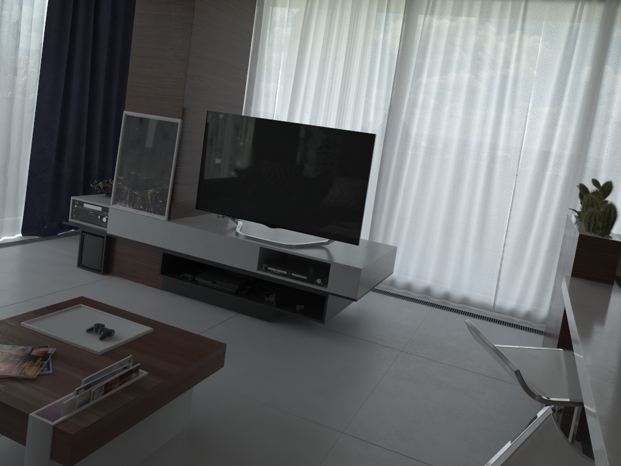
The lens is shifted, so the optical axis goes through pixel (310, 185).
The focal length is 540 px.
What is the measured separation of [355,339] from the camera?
3372 millimetres

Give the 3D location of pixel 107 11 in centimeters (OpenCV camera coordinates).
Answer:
(-189, -162, 500)

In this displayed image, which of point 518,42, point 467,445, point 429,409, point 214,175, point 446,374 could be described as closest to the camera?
point 467,445

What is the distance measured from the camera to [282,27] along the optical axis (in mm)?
4971

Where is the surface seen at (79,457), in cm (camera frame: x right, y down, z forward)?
(-66, 77, 152)

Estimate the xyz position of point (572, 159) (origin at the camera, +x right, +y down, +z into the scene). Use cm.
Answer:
(198, -20, 406)

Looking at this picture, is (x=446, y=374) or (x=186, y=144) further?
(x=186, y=144)

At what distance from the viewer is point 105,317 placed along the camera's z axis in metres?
2.30

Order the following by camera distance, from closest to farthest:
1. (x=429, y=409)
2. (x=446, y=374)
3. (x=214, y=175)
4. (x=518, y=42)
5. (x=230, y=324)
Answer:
(x=429, y=409) < (x=446, y=374) < (x=230, y=324) < (x=214, y=175) < (x=518, y=42)

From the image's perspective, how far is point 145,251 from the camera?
3812 mm

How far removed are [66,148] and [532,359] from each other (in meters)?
4.38

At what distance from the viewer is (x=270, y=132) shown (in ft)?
11.7

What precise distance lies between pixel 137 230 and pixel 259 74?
79.3 inches

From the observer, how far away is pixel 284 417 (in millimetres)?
2353

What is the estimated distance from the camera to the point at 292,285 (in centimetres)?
331

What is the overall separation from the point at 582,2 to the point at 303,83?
92.1 inches

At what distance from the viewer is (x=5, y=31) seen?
420 cm

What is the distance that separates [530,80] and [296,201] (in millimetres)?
2106

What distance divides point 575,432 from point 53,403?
5.67 ft

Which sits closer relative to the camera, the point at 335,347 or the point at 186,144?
the point at 335,347

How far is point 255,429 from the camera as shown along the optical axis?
223cm

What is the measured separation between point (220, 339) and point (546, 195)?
271 cm
